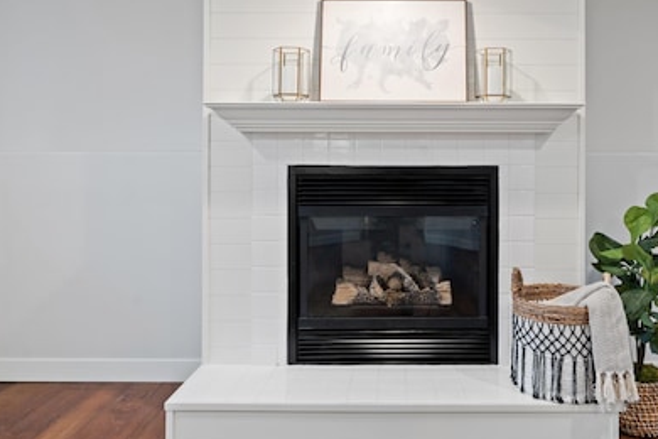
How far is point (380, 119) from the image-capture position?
8.53ft

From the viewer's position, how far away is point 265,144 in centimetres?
286

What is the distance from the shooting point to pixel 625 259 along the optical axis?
255 centimetres

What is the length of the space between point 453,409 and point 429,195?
0.95 meters

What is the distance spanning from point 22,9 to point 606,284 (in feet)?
10.8

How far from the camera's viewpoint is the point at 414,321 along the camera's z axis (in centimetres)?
284

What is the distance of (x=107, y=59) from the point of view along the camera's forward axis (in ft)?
11.6

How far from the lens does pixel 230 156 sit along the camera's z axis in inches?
112

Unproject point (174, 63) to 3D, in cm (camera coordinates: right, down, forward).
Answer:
(-83, -85, 349)

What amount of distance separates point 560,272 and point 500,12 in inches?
46.9

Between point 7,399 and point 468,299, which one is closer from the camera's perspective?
point 468,299

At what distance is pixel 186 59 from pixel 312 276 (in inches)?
56.8

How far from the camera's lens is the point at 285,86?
2.66 m

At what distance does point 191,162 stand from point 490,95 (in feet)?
5.59

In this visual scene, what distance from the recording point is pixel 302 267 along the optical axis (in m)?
2.89

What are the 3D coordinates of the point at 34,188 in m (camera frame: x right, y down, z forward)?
(-1.58, -0.18, 3.61)

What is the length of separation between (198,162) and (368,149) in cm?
112

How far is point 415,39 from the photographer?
2.68 metres

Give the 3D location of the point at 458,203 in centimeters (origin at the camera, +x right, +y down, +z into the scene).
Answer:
(59, -7, 280)
